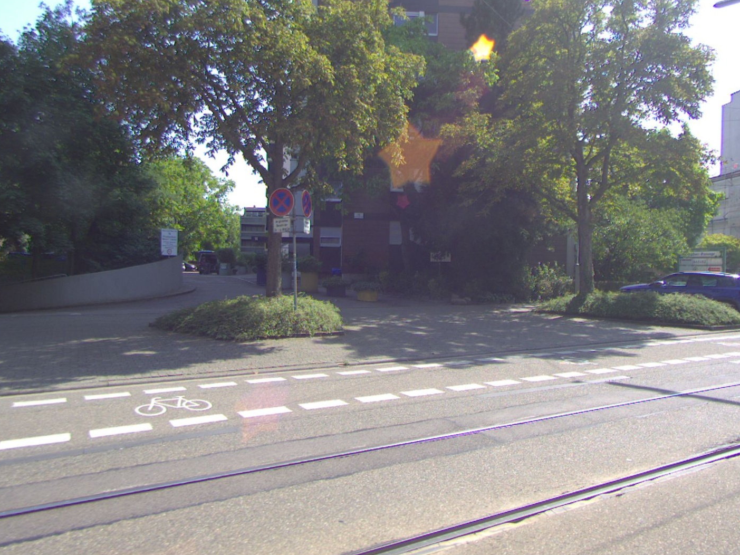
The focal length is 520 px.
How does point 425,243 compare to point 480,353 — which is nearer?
point 480,353

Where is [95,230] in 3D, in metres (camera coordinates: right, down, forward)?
(-15.13, -2.52, 28.34)

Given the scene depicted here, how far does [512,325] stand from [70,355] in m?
10.2

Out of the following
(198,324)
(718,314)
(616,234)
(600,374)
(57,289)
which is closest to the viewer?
(600,374)

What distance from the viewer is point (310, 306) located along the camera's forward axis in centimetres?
1195

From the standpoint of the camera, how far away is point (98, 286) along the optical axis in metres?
21.1

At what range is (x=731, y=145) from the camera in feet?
231

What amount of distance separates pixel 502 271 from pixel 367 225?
8.71 metres

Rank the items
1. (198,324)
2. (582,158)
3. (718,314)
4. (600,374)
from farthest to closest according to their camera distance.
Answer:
(582,158) → (718,314) → (198,324) → (600,374)

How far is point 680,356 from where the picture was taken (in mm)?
9422

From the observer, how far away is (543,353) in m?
9.75

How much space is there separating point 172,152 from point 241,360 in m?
7.71

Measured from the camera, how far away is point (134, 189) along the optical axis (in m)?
23.6

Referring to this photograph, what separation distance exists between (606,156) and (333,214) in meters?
17.9

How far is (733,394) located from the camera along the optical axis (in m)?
6.56

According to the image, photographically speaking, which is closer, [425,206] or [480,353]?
[480,353]

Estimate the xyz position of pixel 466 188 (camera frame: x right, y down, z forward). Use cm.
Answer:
(386, -343, 2076)

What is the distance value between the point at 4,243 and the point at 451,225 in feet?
59.2

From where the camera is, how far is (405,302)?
20153 millimetres

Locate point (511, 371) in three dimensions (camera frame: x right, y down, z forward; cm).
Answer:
(212, 135, 785)

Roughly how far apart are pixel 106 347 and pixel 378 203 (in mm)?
20523

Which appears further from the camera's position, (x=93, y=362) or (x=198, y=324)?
(x=198, y=324)

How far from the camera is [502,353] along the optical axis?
973cm
